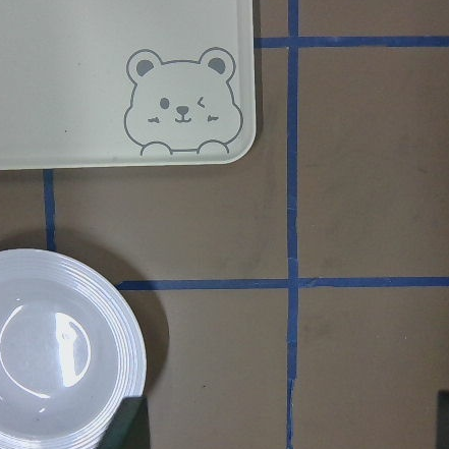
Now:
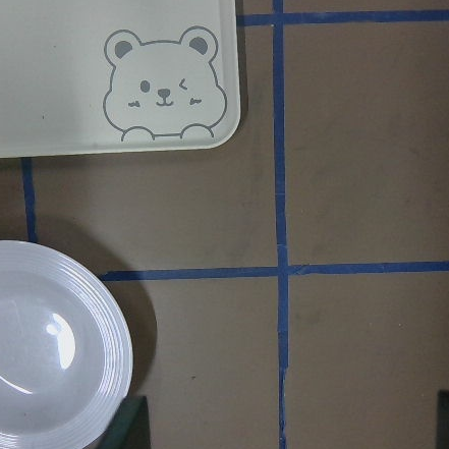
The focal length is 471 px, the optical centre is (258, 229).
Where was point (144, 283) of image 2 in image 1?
[158, 293]
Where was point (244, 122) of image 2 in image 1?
[259, 139]
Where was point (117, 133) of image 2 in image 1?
[136, 148]
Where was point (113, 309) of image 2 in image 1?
[128, 316]
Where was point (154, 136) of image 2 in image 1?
[172, 151]
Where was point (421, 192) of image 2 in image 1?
[427, 210]
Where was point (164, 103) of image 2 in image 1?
[182, 119]
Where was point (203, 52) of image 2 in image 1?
[221, 72]
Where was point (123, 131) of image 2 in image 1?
[142, 146]
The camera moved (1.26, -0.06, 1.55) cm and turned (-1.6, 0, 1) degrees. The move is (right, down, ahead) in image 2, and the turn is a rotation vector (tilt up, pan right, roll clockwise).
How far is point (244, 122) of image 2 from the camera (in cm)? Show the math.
Match in image 1: (259, 139)
Lens distortion: small
Corrected for the turn = (259, 139) rotated by (1.6, 0, -1) degrees = (257, 125)
Shift in x = 257 - 244 = 13 px
Pixels from centre = 257 - 258 = -1 px
Depth = (focal length * move right - pixels from centre * move ahead) / shift = (471 * 1.26 - (-1) * 1.55) / 13 = (593.46 - (-1.55)) / 13 = 595.01 / 13 = 45.8 cm
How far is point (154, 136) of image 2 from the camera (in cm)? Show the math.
Match in image 1: (172, 151)
Lens distortion: small
Corrected for the turn = (172, 151) rotated by (1.6, 0, -1) degrees = (170, 139)
Shift in x = 170 - 154 = 16 px
Pixels from centre = 170 - 258 = -88 px
Depth = (focal length * move right - pixels from centre * move ahead) / shift = (471 * 1.26 - (-88) * 1.55) / 16 = (593.46 - (-136.4)) / 16 = 729.86 / 16 = 45.6 cm
